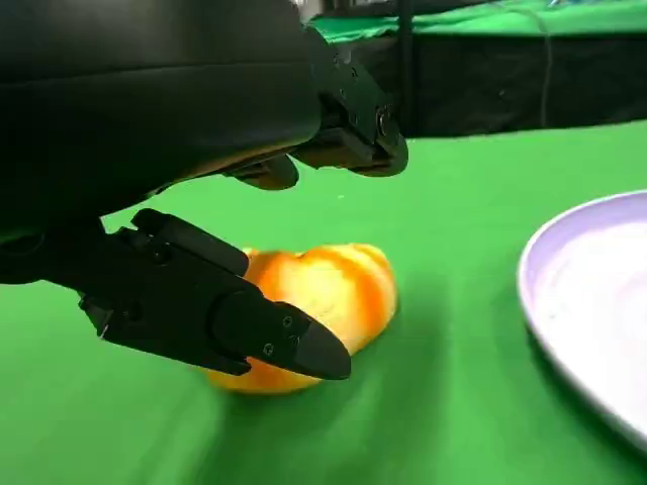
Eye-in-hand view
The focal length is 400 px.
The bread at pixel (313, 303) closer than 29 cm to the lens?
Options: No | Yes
Yes
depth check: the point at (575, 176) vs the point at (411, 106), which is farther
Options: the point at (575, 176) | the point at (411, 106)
the point at (411, 106)
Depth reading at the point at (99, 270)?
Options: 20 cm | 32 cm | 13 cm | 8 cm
8 cm
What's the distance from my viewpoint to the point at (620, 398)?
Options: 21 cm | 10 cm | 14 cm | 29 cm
14 cm
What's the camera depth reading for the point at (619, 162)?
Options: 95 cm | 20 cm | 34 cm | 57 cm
34 cm
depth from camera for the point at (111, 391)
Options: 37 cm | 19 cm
19 cm
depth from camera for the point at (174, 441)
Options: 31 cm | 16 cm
16 cm
